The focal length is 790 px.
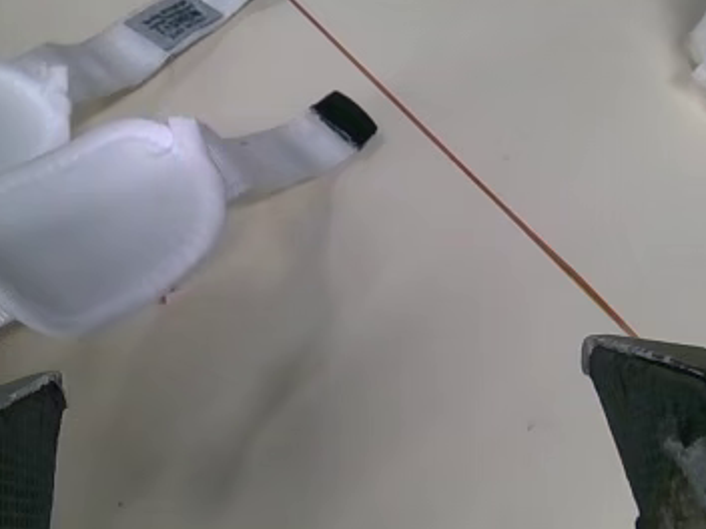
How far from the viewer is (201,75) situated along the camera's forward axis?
0.902 ft

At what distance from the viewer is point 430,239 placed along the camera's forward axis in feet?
0.920

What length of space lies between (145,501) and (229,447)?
0.028m

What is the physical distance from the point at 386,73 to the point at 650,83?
5.97 inches

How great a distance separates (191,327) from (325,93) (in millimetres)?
117

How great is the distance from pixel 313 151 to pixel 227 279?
6.6 centimetres

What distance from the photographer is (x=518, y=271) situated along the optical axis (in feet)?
0.953

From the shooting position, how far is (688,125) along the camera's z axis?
38.9cm

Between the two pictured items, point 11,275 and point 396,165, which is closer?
point 11,275

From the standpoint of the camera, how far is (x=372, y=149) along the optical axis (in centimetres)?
29.1

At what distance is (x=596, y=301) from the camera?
0.299m

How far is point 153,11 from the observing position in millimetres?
278

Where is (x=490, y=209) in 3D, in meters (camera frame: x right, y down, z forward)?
(0.051, -0.020, 0.302)

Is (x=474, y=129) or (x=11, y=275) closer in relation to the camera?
(x=11, y=275)

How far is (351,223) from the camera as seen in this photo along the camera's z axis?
26.9cm

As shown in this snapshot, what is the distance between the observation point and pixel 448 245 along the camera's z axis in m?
0.283

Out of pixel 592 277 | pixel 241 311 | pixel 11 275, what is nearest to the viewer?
pixel 11 275

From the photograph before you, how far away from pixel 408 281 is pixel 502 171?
0.076 m

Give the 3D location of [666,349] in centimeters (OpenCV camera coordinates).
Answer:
(3.5, 1.0, 9.0)

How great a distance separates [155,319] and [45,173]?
5.2 centimetres

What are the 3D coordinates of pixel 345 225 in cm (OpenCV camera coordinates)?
(-0.3, -1.3, 26.7)

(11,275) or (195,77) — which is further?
(195,77)

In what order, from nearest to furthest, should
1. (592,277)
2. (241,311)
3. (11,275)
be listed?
(11,275) < (241,311) < (592,277)
